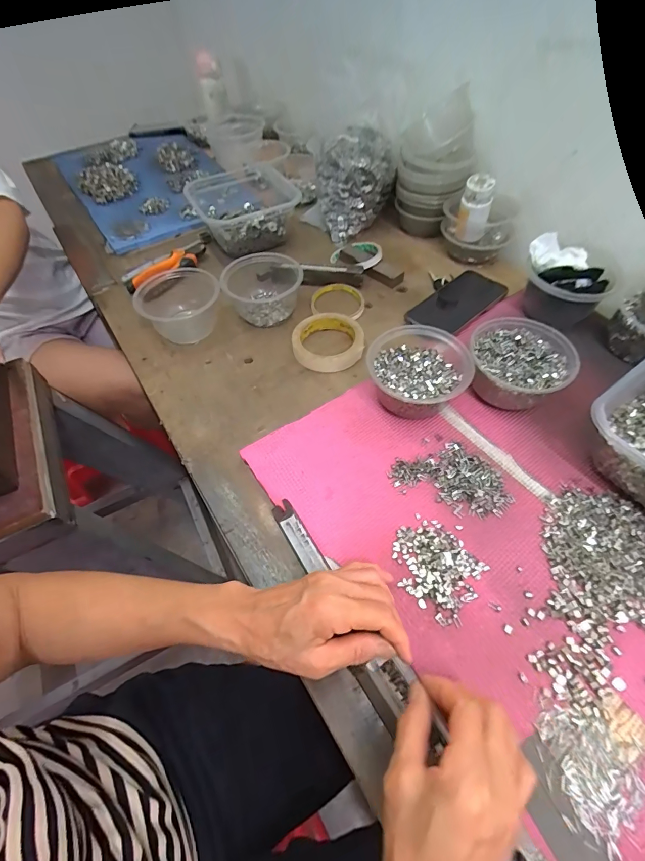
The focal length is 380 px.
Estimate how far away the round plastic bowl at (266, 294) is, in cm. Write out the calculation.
Endpoints: (219, 283), (302, 283)
Physical size: about 12.4 cm
Size in pixels = 302 - 219 = 83 px
Distance from the camera = focal length * physical size / size in pixels = 380 * 12.4 / 83 = 56.8 cm
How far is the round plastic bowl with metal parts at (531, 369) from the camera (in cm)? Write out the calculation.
Endpoints: (474, 363), (580, 363)
Physical size: about 12.7 cm
Size in pixels = 580 - 474 = 106 px
Distance from the camera = focal length * physical size / size in pixels = 380 * 12.7 / 106 = 45.5 cm
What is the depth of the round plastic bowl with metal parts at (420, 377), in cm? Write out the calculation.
Endpoints: (366, 368), (474, 368)
Physical size: about 12.8 cm
Size in pixels = 474 - 366 = 108 px
Distance from the camera = focal length * physical size / size in pixels = 380 * 12.8 / 108 = 45.0 cm
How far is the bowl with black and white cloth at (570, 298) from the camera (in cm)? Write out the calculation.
Endpoints: (529, 251), (616, 284)
Physical size: about 12.8 cm
Size in pixels = sqrt((616 - 529)^2 + (284 - 251)^2) = 93 px
Distance from the camera = focal length * physical size / size in pixels = 380 * 12.8 / 93 = 52.3 cm
